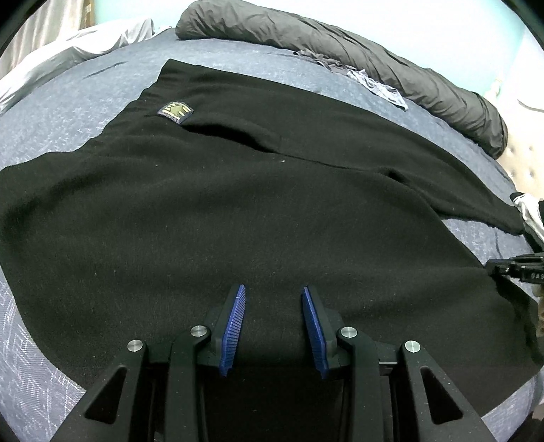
Please estimate how far point 111,293 lies from point 314,90. (in centimetres) Format: JSON -> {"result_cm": 42.3}
I need the actual distance from point 350,274 to point 272,162, not the on-screen one. (in centimetres) Format: JSON -> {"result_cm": 10.1}
Determine the distance from point 179,221 to point 121,196. (in centimetres) Format: JSON -> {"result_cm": 4.7}
